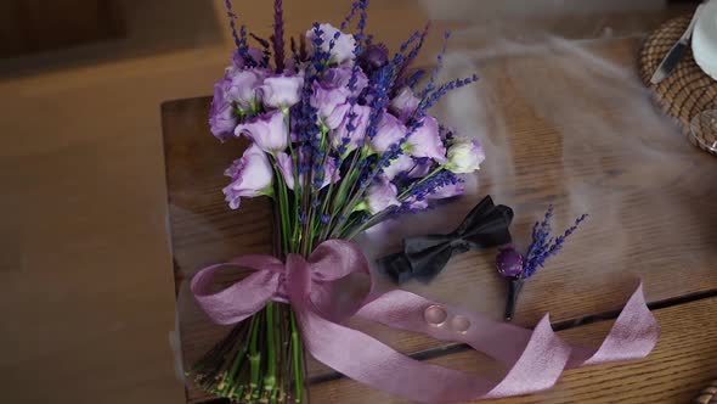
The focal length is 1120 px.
Please work out how wide the purple rose near (249, 177) is.
Answer:
5.2 centimeters.
How much length does the boutonniere with purple flower near (530, 258) have?
Answer:
11.3 centimeters.
Sanity check: how long is the lavender sprig near (546, 243) really?
Answer:
7.7 centimeters.
